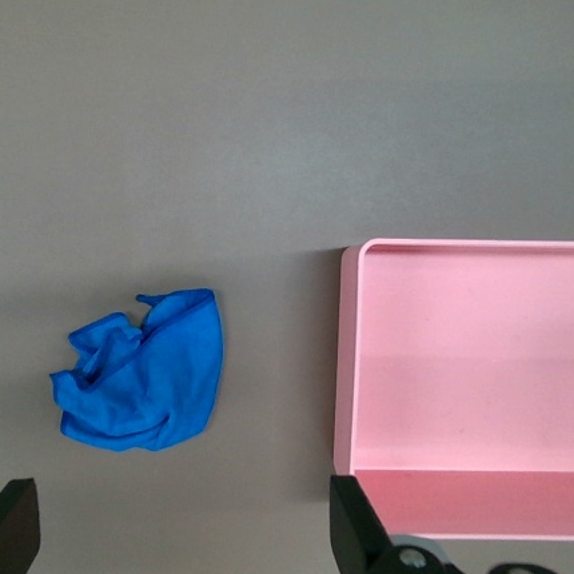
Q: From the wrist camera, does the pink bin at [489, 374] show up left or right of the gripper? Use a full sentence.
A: Relative to my fingers, the pink bin at [489, 374] is on my right.
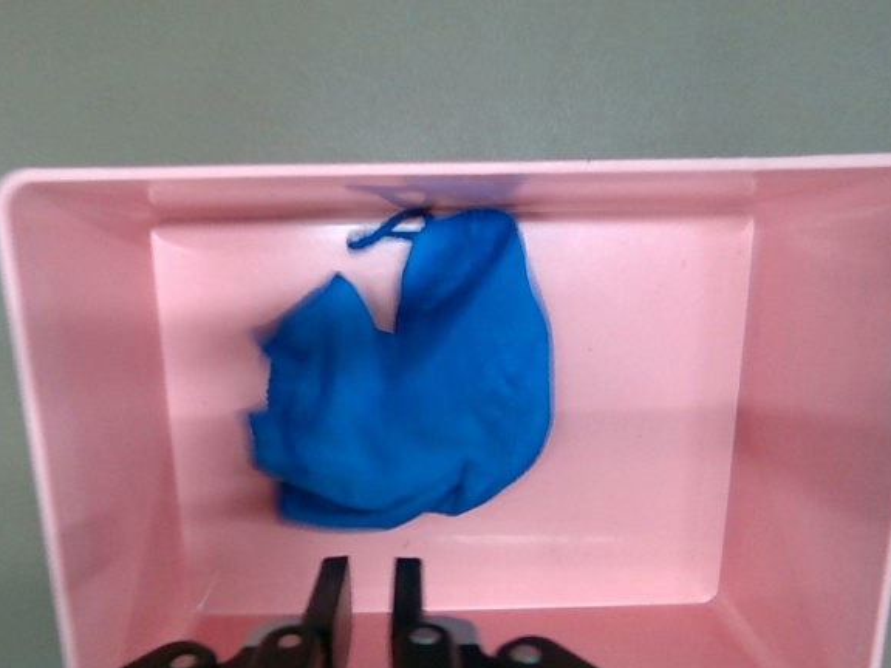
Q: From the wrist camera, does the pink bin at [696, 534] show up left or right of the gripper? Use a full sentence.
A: Relative to my fingers, the pink bin at [696, 534] is on my right.
